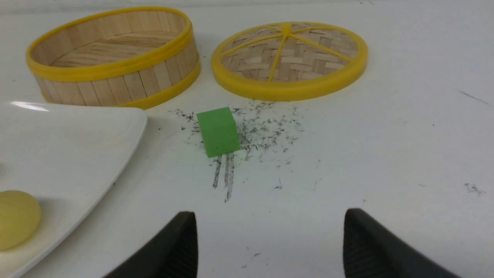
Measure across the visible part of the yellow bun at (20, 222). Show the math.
Actual size: about 4.2 cm
Opposite edges: (20, 191), (20, 243)
Size in the image = 243 - 191 = 52 px
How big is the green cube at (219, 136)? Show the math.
Actual size: about 4.6 cm
Opposite edges: (213, 110), (224, 153)
Size in the image = sqrt((224 - 213)^2 + (153 - 110)^2) = 44 px
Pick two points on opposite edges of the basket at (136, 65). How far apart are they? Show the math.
Actual size: about 20.3 cm
Opposite edges: (35, 76), (196, 47)
Size in the image = sqrt((196 - 35)^2 + (76 - 47)^2) = 164 px
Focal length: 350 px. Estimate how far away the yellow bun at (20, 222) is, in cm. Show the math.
Distance = focal length * actual size / size in the image = 350 * 4.2 / 52 = 28.3 cm
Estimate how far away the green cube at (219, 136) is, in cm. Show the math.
Distance = focal length * actual size / size in the image = 350 * 4.6 / 44 = 36.6 cm
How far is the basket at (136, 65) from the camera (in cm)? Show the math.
Distance = focal length * actual size / size in the image = 350 * 20.3 / 164 = 43.3 cm
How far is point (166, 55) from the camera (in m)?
0.43
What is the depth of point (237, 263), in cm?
25.9
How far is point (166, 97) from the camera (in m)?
0.46
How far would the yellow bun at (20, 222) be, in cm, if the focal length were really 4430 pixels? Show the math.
Distance = focal length * actual size / size in the image = 4430 * 4.2 / 52 = 357.8 cm
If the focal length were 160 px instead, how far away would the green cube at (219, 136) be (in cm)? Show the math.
Distance = focal length * actual size / size in the image = 160 * 4.6 / 44 = 16.7 cm
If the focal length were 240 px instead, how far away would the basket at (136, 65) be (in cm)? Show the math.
Distance = focal length * actual size / size in the image = 240 * 20.3 / 164 = 29.7 cm
